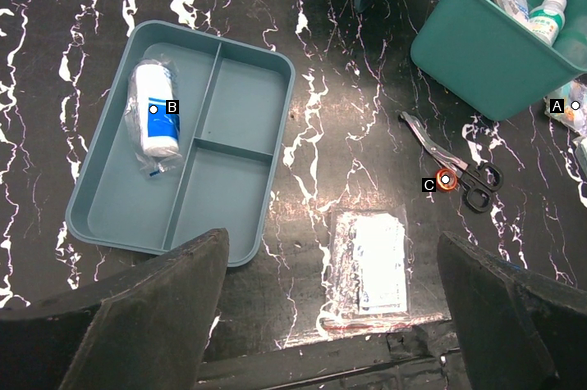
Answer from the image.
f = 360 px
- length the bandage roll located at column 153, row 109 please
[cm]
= 11.0
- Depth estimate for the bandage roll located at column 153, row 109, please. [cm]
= 31.4
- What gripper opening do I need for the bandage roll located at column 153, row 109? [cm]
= 4.7
